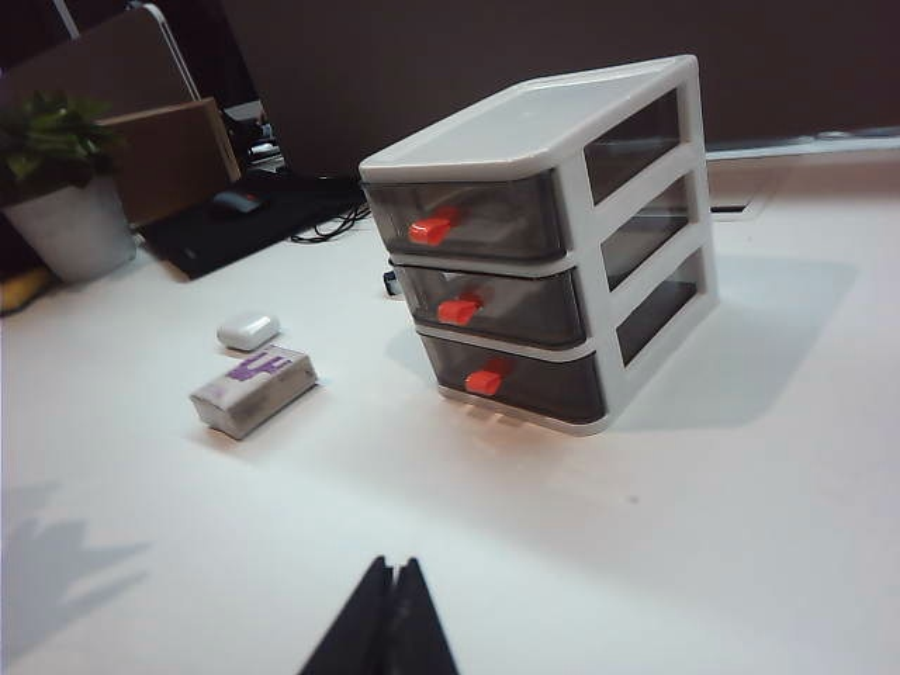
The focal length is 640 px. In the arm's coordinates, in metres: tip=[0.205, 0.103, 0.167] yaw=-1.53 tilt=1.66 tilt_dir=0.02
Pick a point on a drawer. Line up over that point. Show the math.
Drawer: at (549, 239)
Spot straight below the gripper: below the image
Gap right in the image ≈ 0.042 m
Gap up in the image ≈ 0.211 m
Image right, in the arm's axes = (cos(yaw), sin(yaw)) = (cos(-1.53), sin(-1.53)) = (0.041, -0.999)
Image up, in the arm's axes = (-sin(yaw), cos(yaw)) = (0.999, 0.041)
Move = gap right × image right + gap up × image up = 0.042 × (0.041, -0.999) + 0.211 × (0.999, 0.041) = (0.213, -0.033) m
Target = tip + move = (0.205, 0.103) + (0.213, -0.033) = (0.418, 0.070) m
Length of the move = √(0.213² + (-0.033)²) = 0.216 m
Lined up to begin with (within 0.02 m)? 0.216 ≥ 0.02, so no
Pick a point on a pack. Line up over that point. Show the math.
Pack: at (255, 390)
Spot straight below the gripper: below the image
Gap right in the image ≈ -0.170 m
Gap up in the image ≈ 0.305 m
Image right, in the arm's axes = (cos(yaw), sin(yaw)) = (cos(-1.53), sin(-1.53)) = (0.041, -0.999)
Image up, in the arm's axes = (-sin(yaw), cos(yaw)) = (0.999, 0.041)
Move = gap right × image right + gap up × image up = -0.170 × (0.041, -0.999) + 0.305 × (0.999, 0.041) = (0.298, 0.182) m
Target = tip + move = (0.205, 0.103) + (0.298, 0.182) = (0.503, 0.285) m
Length of the move = √(0.298² + 0.182²) = 0.349 m
Lined up to begin with (within 0.02 m)? 0.349 ≥ 0.02, so no
